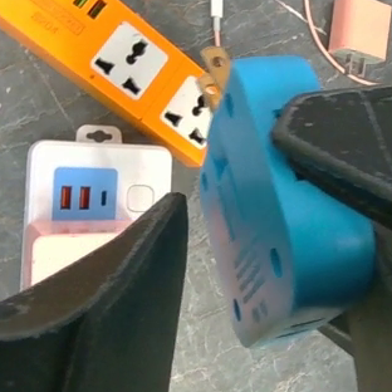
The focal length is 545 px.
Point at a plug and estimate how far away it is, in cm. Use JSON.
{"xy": [280, 200], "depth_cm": 10.1}
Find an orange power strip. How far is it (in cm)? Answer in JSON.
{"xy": [104, 68], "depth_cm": 30.7}
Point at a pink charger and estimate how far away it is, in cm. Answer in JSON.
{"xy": [358, 27], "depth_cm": 39.8}
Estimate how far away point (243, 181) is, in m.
0.119
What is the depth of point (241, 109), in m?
0.116
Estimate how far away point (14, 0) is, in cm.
28.6
